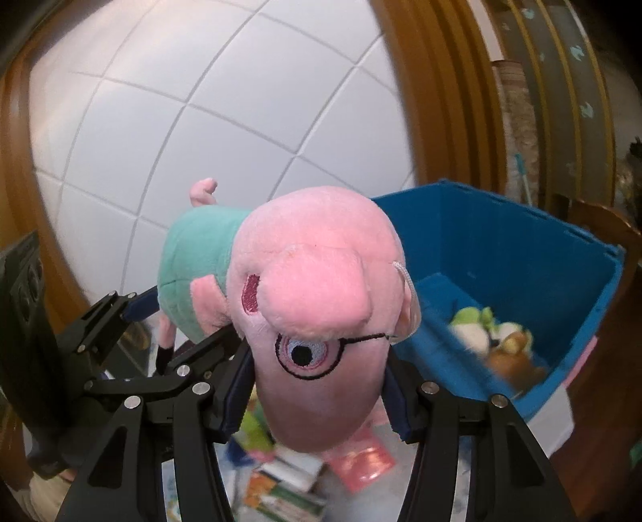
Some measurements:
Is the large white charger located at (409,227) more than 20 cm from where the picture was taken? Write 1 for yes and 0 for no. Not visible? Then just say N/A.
N/A
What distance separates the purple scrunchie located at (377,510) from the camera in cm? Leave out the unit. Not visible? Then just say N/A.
N/A
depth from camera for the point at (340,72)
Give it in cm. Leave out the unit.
64.8
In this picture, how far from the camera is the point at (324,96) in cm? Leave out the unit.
68.1
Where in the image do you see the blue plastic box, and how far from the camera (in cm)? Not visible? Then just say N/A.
(522,257), 40.8 cm
